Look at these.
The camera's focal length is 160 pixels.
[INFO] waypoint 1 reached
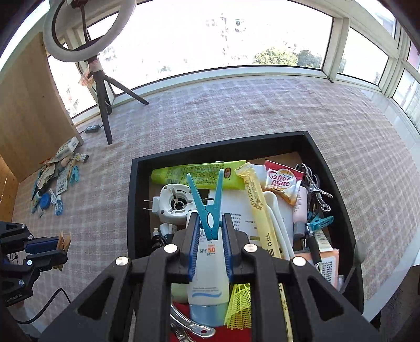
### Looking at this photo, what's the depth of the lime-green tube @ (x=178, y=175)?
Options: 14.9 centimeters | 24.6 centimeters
24.6 centimeters

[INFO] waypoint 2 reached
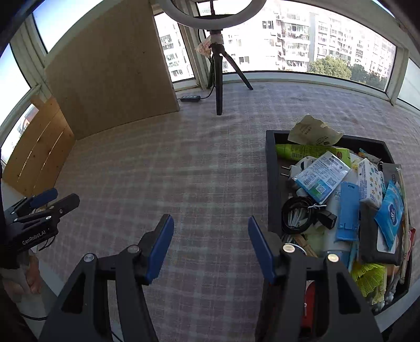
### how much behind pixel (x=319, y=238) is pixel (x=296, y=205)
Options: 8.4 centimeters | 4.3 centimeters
4.3 centimeters

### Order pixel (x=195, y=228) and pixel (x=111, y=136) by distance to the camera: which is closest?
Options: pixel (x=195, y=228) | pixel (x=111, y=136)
pixel (x=195, y=228)

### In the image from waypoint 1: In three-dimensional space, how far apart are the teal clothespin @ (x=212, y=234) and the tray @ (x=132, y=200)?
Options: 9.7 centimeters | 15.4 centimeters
15.4 centimeters

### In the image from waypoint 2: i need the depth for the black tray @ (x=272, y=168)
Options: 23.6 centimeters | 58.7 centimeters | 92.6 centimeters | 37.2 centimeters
23.6 centimeters

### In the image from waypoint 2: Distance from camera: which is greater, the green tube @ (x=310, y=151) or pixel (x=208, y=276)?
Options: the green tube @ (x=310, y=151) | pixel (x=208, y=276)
the green tube @ (x=310, y=151)

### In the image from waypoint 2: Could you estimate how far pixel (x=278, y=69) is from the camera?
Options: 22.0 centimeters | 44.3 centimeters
44.3 centimeters

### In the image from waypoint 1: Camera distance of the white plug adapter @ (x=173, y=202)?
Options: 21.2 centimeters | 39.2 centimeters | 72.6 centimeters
21.2 centimeters

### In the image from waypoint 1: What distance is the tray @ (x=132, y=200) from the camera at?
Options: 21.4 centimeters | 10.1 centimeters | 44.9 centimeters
21.4 centimeters

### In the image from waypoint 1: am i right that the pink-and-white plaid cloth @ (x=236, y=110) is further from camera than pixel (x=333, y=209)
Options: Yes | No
Yes

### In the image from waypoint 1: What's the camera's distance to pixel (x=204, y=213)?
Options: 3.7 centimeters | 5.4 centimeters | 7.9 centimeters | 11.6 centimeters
11.6 centimeters

